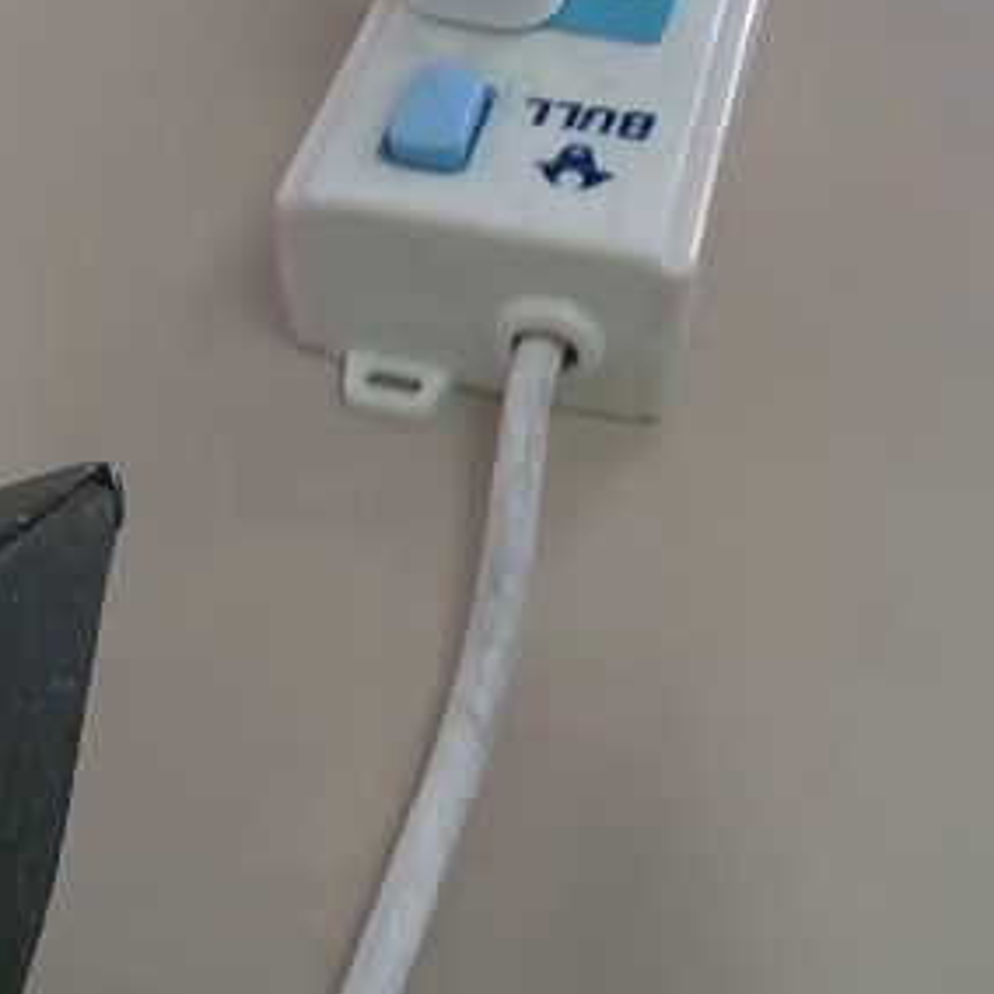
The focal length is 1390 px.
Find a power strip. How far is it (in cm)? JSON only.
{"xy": [488, 187], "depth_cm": 18.2}
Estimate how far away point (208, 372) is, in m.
0.203
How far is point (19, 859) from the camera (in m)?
0.080
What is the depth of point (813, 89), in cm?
24.5
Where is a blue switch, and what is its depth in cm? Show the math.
Pixel: (442, 110)
Opposite edges: (399, 102), (477, 133)
Apparent size = √((477 - 399)² + (133 - 102)²) = 84 px
Physical size ≈ 1.2 cm
Depth = focal length × physical size / apparent size = 1390 × 1.2 / 84 = 19.9 cm
